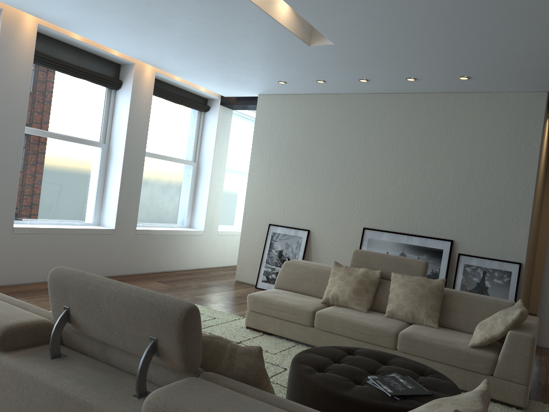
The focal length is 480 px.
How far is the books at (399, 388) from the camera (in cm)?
275.4
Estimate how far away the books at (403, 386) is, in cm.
273.0
